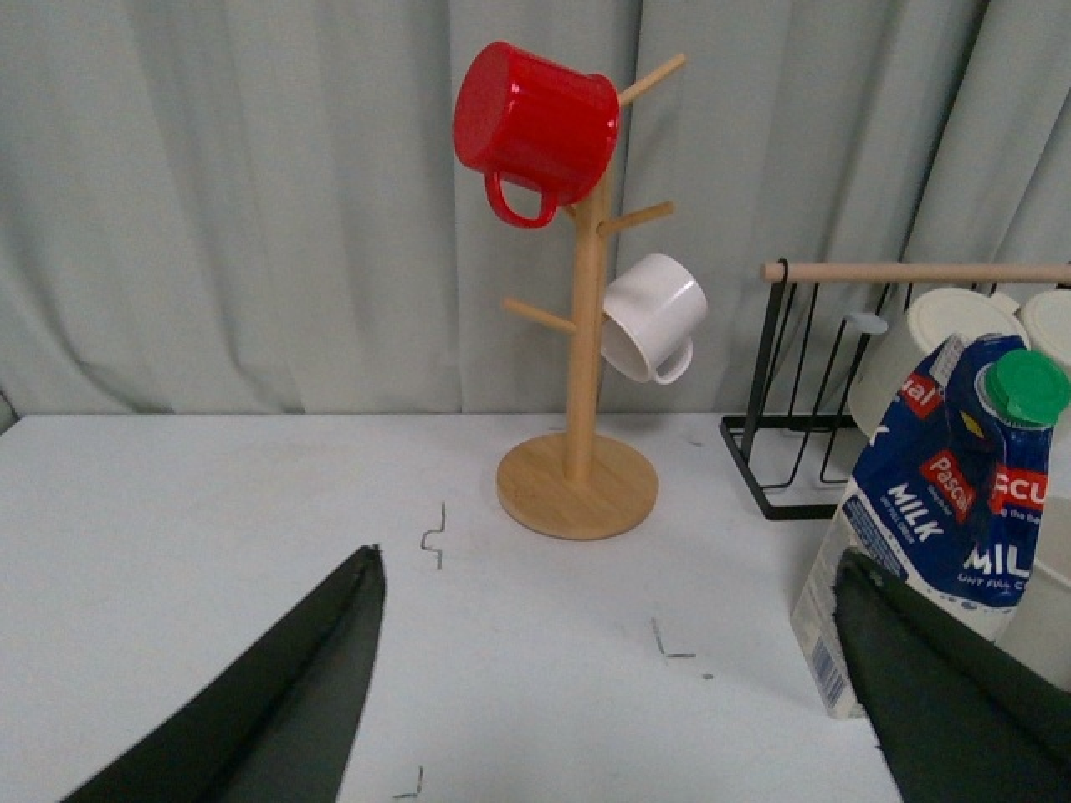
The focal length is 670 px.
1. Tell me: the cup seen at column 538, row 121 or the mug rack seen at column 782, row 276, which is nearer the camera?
the cup
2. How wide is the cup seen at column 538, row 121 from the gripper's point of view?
8.9 cm
